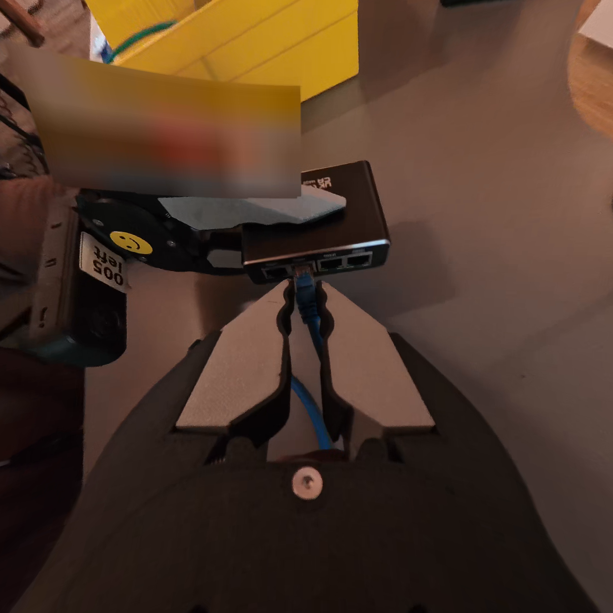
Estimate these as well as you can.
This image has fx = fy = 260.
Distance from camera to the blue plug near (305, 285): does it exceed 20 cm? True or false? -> False
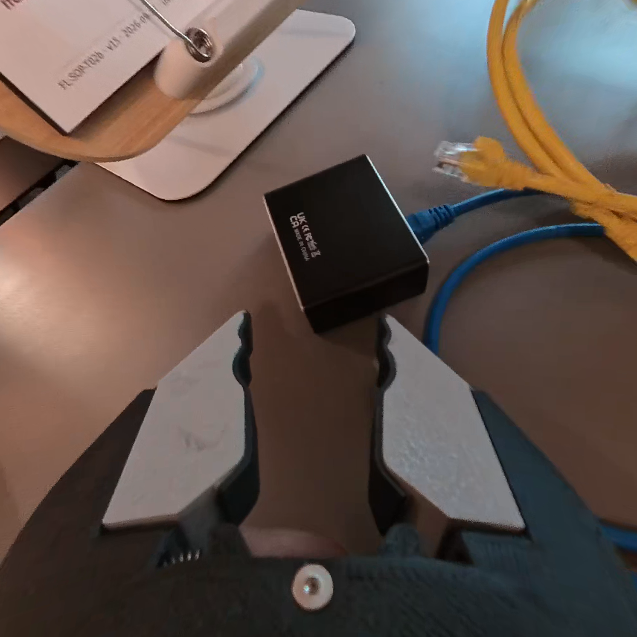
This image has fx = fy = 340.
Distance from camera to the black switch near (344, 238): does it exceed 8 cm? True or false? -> True
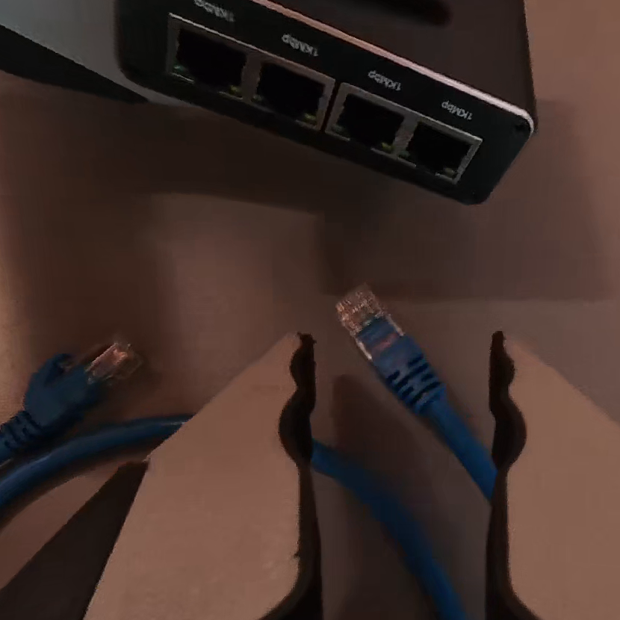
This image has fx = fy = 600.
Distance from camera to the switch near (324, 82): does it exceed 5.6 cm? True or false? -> True
